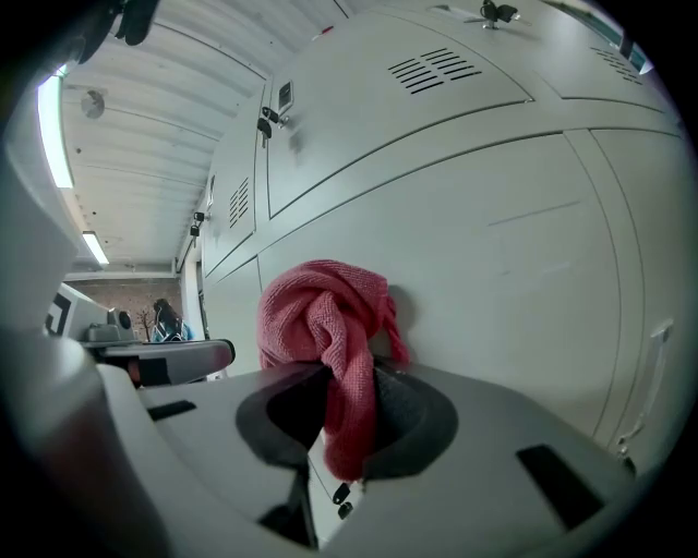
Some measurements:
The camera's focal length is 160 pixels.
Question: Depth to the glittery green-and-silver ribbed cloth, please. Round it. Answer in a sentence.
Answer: I don't see any glittery green-and-silver ribbed cloth in this image.

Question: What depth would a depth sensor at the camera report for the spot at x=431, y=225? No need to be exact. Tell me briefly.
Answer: Estimated at 87 mm.

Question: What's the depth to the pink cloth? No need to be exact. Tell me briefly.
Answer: Estimated at 93 mm.

